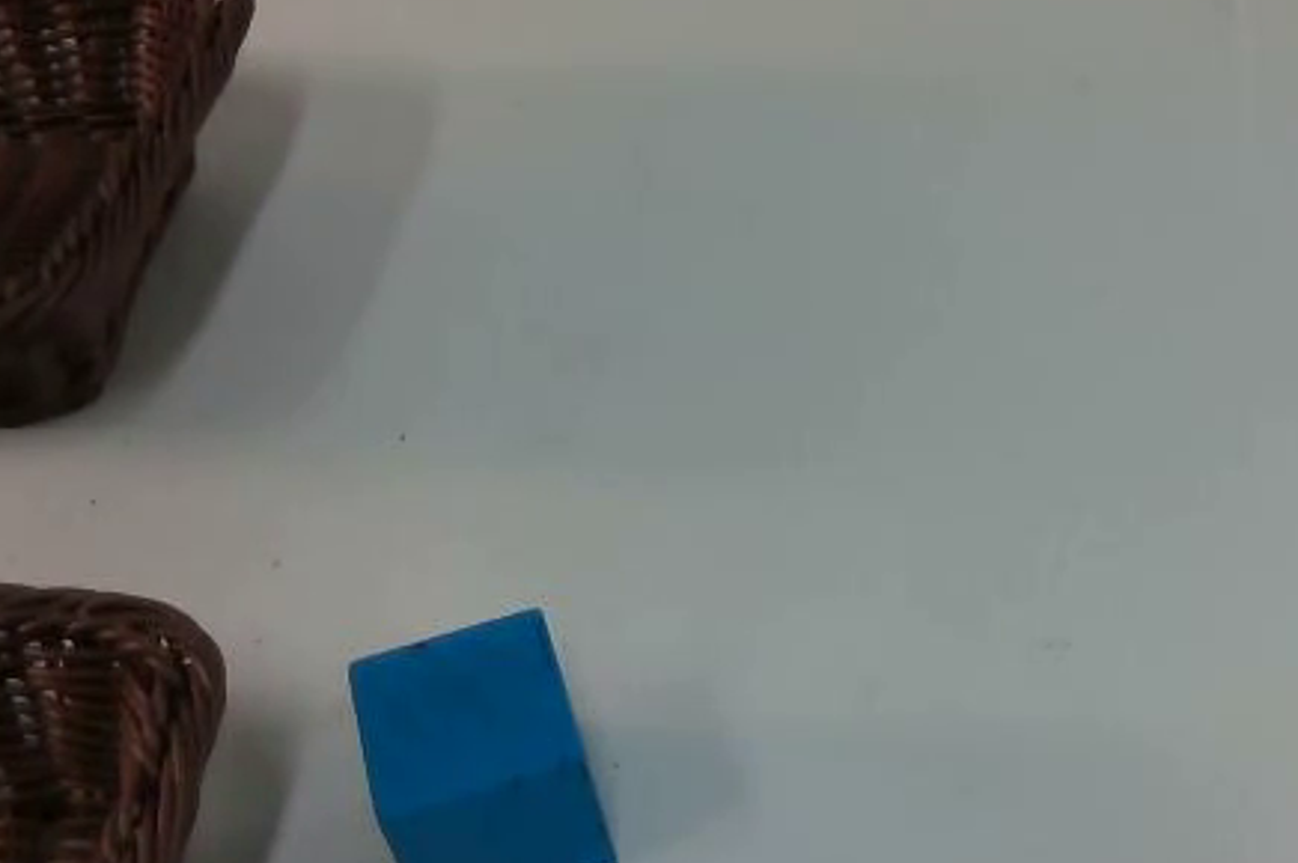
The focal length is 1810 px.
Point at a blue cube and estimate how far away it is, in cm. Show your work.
Location: (477, 766)
Edges: (369, 801), (580, 737)
Span in the image = sqrt((580 - 369)^2 + (801 - 737)^2) = 220 px
Physical span ≈ 4.9 cm
Distance from the camera = focal length * physical span / span in the image = 1810 * 4.9 / 220 = 40.3 cm
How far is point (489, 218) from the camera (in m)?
0.63
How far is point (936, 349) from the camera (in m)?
0.57
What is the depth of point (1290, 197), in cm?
60.5
